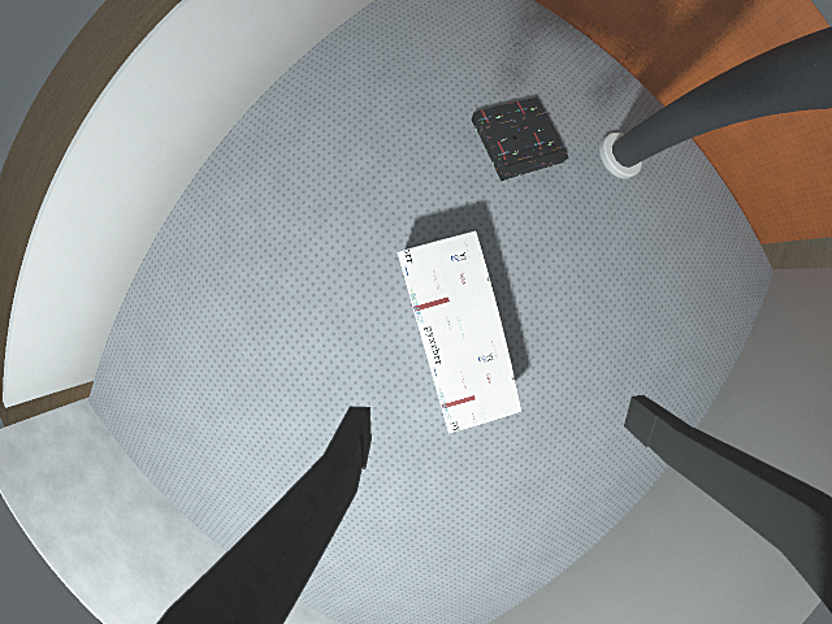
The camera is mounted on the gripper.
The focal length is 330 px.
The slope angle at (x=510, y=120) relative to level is 0°.
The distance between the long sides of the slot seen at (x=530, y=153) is 20 millimetres.
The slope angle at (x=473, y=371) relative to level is 0°.
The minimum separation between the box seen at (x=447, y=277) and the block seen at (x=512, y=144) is 121 millimetres.
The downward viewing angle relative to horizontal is 86°.
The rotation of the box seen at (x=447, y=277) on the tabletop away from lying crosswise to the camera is 74°.
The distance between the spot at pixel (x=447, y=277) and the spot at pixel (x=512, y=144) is 259 millimetres.
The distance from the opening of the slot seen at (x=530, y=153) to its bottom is 5 millimetres.
